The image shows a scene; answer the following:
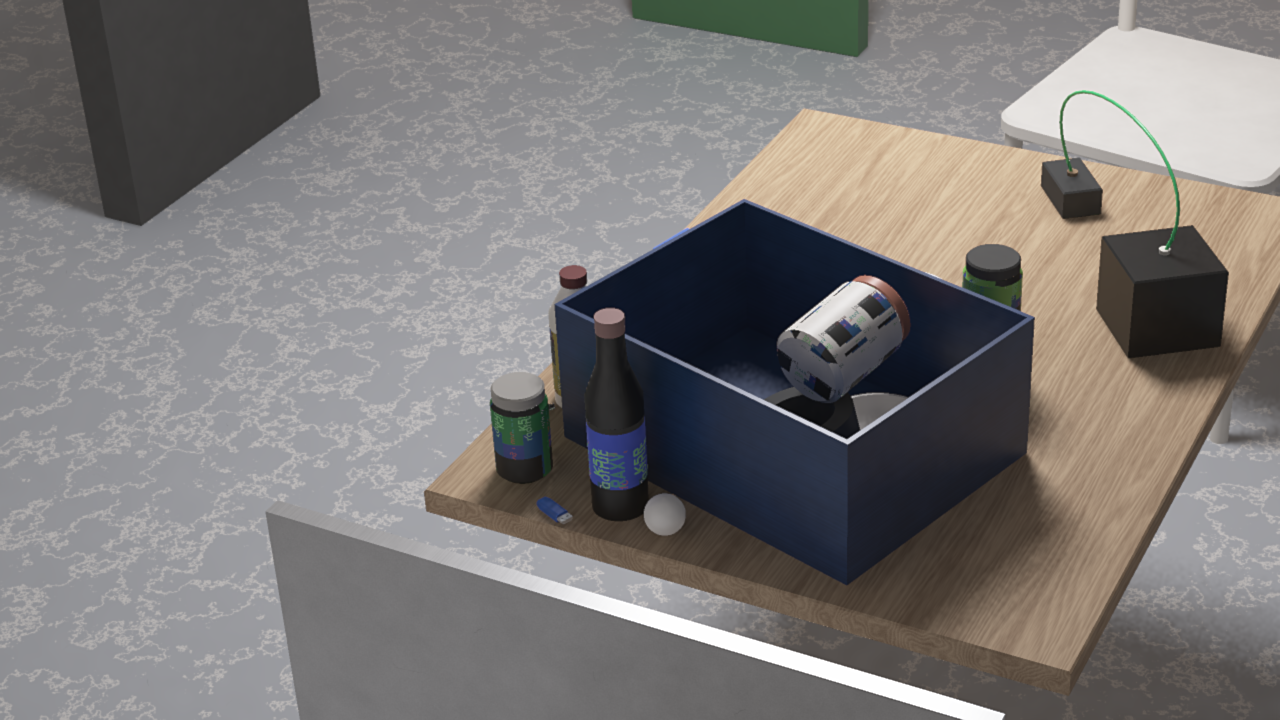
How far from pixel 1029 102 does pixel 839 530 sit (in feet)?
4.860

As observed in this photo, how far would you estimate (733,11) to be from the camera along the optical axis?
483.1cm

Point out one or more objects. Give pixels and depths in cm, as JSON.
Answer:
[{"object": "ball", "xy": [664, 514], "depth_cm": 228.9}, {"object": "bottle", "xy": [615, 425], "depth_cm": 227.5}]

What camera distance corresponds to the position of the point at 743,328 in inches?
103.89

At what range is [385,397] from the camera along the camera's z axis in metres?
3.729

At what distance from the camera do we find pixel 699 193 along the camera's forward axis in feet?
14.024

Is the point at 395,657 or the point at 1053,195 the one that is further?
the point at 1053,195

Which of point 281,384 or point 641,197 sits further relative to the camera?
point 641,197

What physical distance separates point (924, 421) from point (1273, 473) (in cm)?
139.3

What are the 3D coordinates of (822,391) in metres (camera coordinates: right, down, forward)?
(0.188, 0.032, 2.327)

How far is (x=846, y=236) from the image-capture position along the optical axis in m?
2.820

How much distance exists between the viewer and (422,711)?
2.197m

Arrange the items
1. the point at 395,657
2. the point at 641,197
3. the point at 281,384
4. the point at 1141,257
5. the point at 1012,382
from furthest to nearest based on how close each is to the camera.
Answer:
the point at 641,197, the point at 281,384, the point at 1141,257, the point at 1012,382, the point at 395,657

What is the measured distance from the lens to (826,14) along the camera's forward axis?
4.726 m

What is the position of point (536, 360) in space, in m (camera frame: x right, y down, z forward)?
(-0.174, 0.001, 3.804)

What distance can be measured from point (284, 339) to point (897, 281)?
67.52 inches

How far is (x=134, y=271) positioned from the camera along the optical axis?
4.120m

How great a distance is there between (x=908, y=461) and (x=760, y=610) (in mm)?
1020
